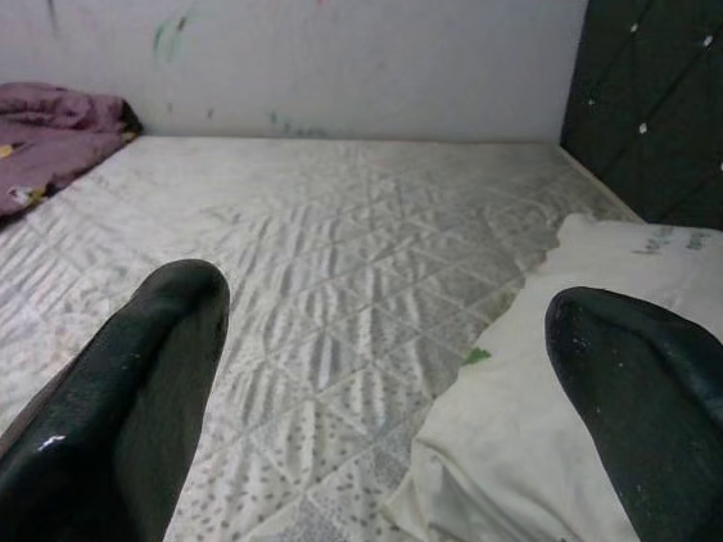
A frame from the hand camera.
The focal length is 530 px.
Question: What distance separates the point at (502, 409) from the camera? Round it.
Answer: 46 cm

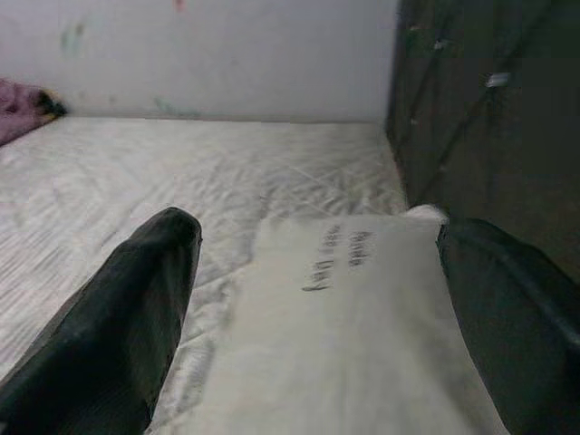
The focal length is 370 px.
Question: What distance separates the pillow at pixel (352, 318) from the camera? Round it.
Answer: 38 cm

